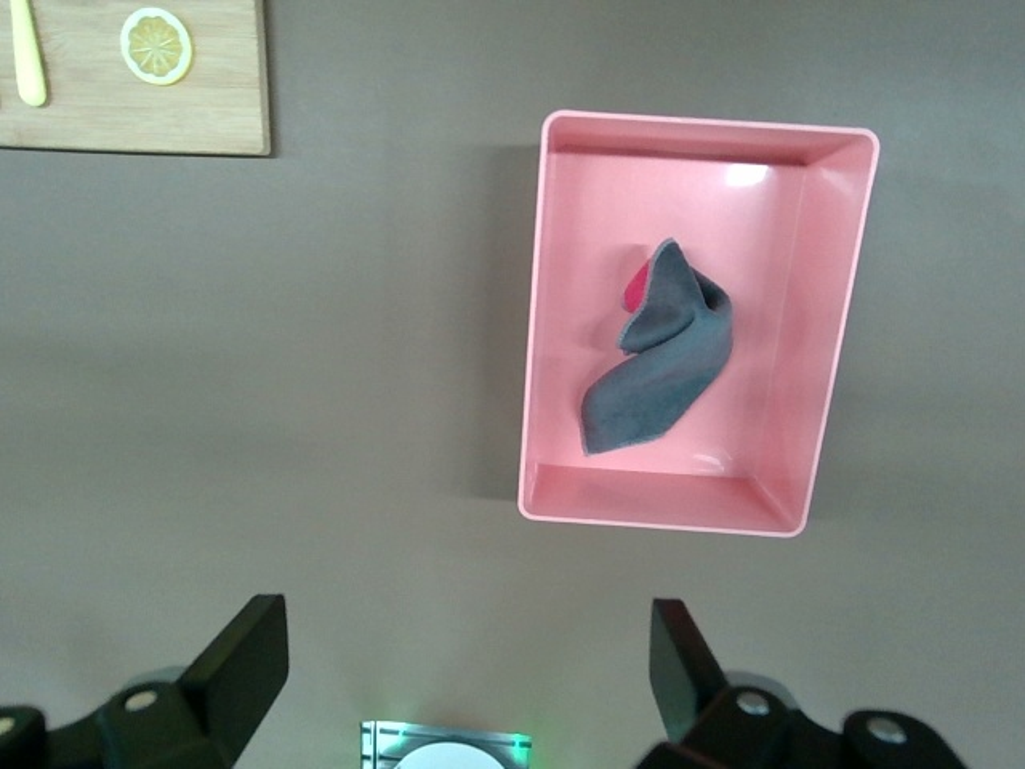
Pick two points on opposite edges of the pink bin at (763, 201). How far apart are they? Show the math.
Real span: about 25.9 cm
Edges: (530, 313), (841, 334)
Apparent span = sqrt((841 - 530)^2 + (334 - 313)^2) = 312 px
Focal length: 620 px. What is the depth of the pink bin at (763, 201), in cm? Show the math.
Distance = focal length * real span / apparent span = 620 * 25.9 / 312 = 51.5 cm
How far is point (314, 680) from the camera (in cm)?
69.5
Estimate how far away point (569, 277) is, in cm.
56.7
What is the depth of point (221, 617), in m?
0.678
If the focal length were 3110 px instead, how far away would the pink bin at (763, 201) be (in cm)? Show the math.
Distance = focal length * real span / apparent span = 3110 * 25.9 / 312 = 258.2 cm
